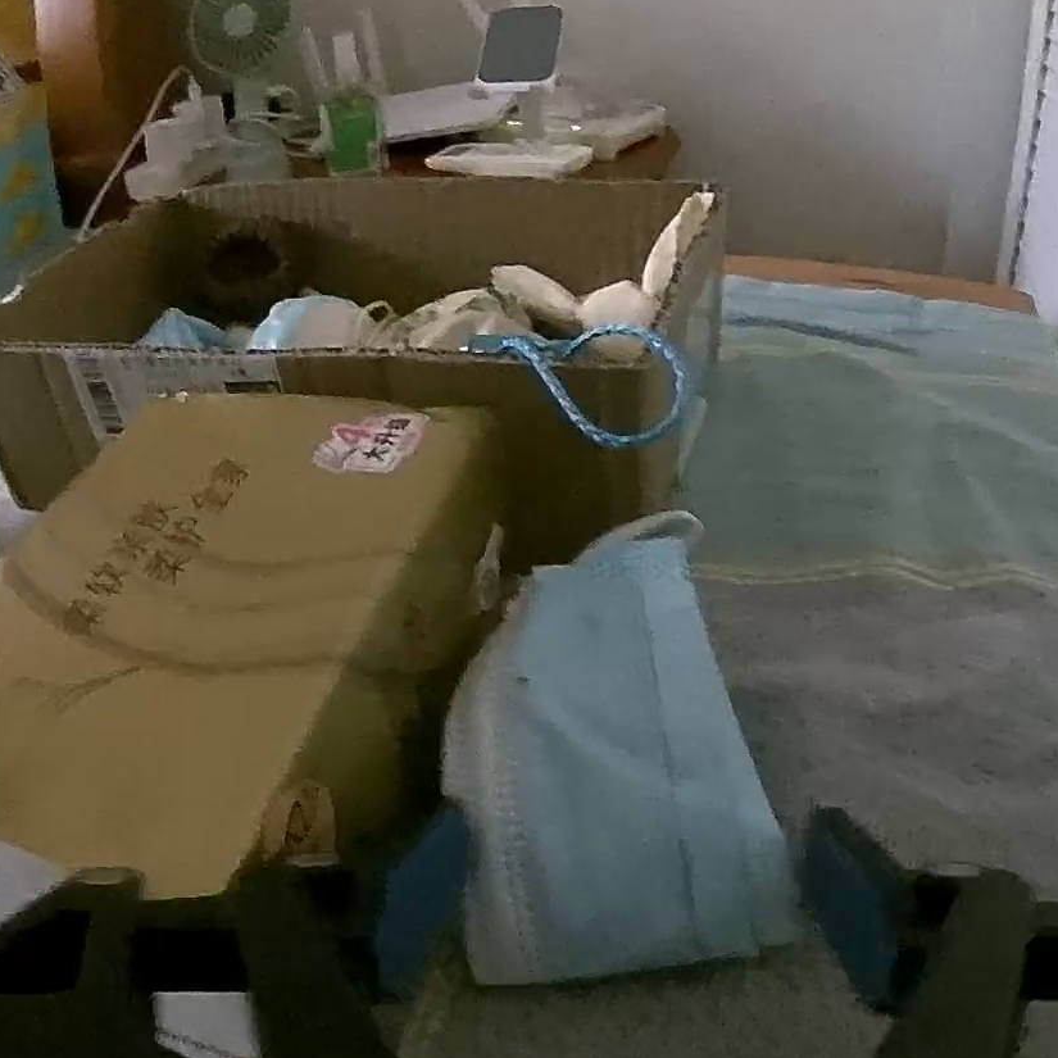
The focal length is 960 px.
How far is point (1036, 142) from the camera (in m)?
0.718
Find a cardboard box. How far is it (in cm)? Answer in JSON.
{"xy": [210, 667], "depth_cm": 14.4}
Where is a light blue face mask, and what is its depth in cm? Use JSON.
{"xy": [603, 782], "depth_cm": 16.0}
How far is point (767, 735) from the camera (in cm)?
19.9
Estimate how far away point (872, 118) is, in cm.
81.9
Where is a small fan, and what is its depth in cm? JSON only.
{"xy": [239, 18], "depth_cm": 65.6}
